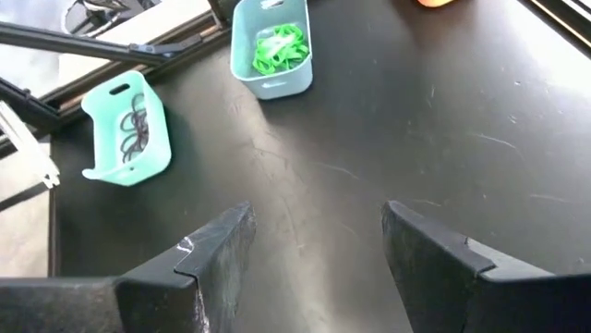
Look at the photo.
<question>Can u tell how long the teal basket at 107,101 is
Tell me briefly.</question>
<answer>Judging from the image, the teal basket at 107,101 is about 16 cm long.</answer>
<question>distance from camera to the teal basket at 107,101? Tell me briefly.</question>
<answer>In this image, the depth of the teal basket at 107,101 is roughly 45 cm.</answer>
